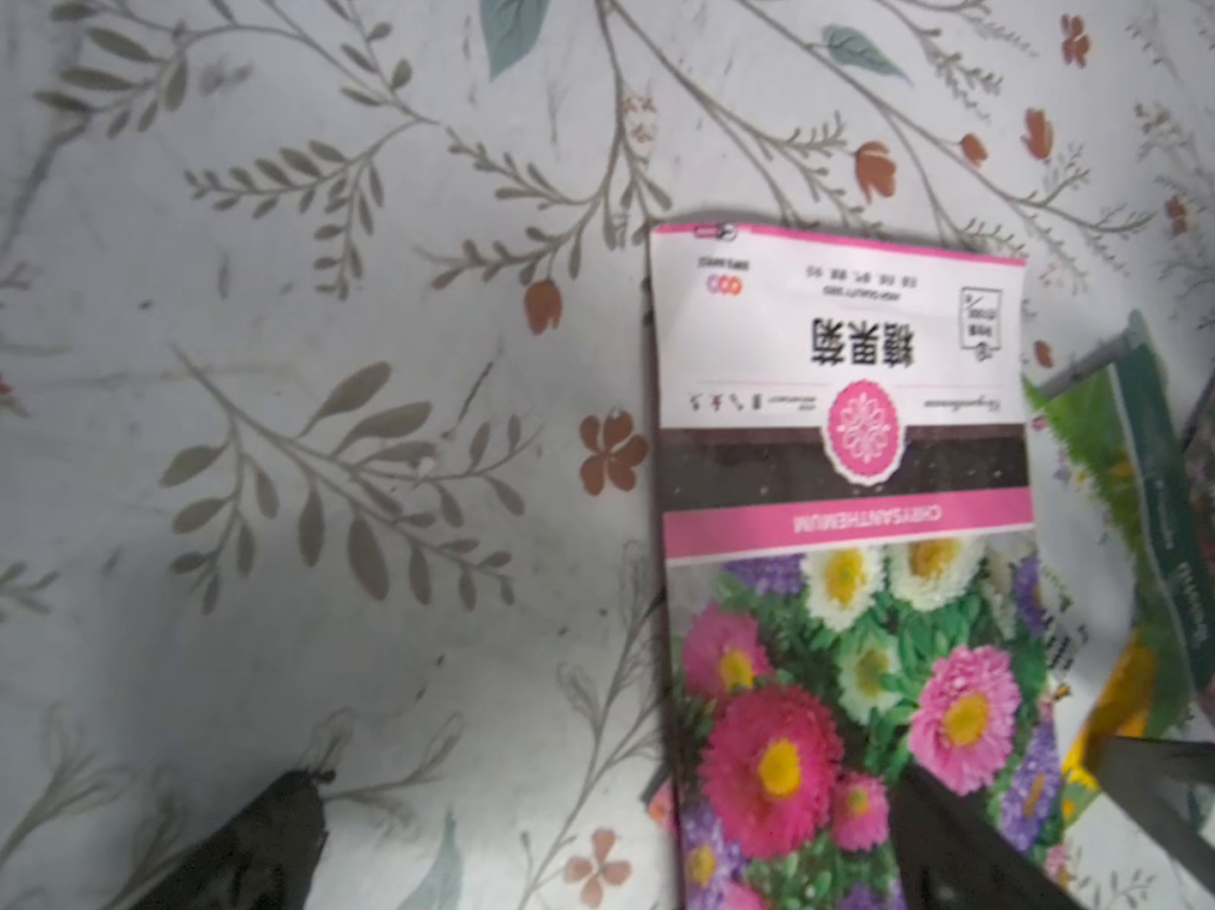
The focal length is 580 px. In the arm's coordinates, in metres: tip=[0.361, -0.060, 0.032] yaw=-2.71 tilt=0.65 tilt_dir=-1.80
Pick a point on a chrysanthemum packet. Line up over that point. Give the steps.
Chrysanthemum packet: at (839, 493)
Going straight down, the gripper lands at: (548, 748)
Gap right in the picture ≈ 0.071 m
Gap up in the picture ≈ 0.047 m
Picture right, in the arm's axes = (cos(yaw), sin(yaw)) = (cos(-2.71), sin(-2.71)) = (-0.908, -0.418)
Picture up, in the arm's axes = (-sin(yaw), cos(yaw)) = (0.418, -0.908)
Move = gap right * picture right + gap up * picture up = 0.071 * (-0.908, -0.418) + 0.047 * (0.418, -0.908) = (-0.045, -0.072) m
New position = tip + move = (0.361, -0.060) + (-0.045, -0.072) = (0.316, -0.132) m
Length of the move = sqrt((-0.045)^2 + (-0.072)^2) = 0.085 m
Lined up before moving (within 0.02 m)? 0.085 >= 0.02, so no
